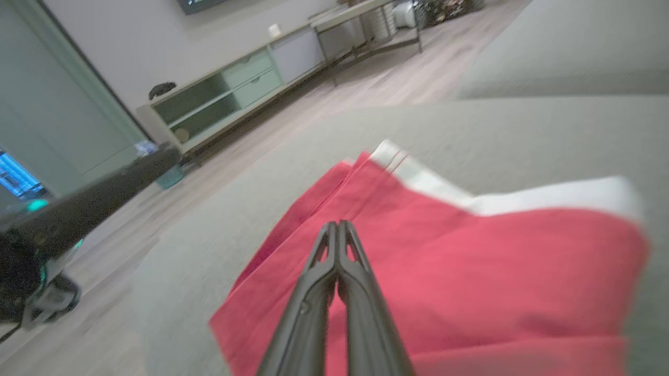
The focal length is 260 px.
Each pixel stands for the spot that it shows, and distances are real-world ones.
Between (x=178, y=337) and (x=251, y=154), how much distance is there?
62.08 inches

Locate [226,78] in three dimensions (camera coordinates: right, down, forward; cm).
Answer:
(-80.0, -96.6, 188.8)

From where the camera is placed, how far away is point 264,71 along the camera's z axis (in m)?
2.07

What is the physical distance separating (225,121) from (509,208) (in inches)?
86.20

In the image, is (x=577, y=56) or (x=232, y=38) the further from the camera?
(x=232, y=38)

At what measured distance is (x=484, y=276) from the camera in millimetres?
112

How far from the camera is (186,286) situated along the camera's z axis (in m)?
0.29

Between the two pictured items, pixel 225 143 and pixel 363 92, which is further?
pixel 225 143

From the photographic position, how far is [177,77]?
78.56 inches

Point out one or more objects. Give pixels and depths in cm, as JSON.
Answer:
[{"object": "red garment", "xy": [470, 271], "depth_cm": 11.7}]

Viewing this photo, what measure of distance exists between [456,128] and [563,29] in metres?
0.38

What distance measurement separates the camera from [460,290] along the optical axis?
11.2 centimetres

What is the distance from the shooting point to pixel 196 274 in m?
0.29

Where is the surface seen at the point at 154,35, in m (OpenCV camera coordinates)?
(-1.328, -1.279, 1.835)

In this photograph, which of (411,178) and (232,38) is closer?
(411,178)

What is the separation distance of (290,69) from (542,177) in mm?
2413

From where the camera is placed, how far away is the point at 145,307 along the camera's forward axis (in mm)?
305

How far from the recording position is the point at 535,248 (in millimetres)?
110
